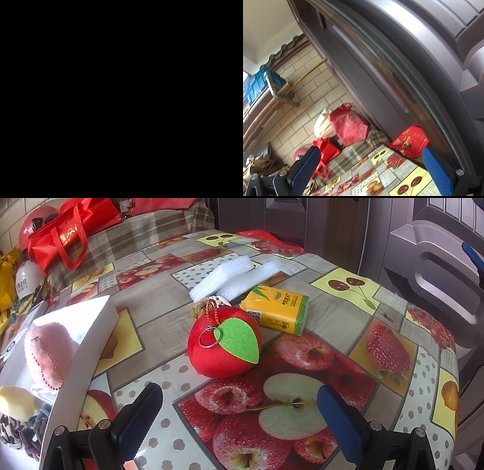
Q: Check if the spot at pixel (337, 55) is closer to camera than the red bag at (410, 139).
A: No
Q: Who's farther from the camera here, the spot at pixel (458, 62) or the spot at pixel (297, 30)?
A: The spot at pixel (297, 30)
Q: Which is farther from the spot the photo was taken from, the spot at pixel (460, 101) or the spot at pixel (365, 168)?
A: The spot at pixel (365, 168)
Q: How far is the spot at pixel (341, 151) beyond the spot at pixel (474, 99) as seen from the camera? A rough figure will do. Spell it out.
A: Sixty-seven centimetres
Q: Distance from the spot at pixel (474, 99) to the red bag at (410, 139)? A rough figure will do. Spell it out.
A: Fifty-six centimetres
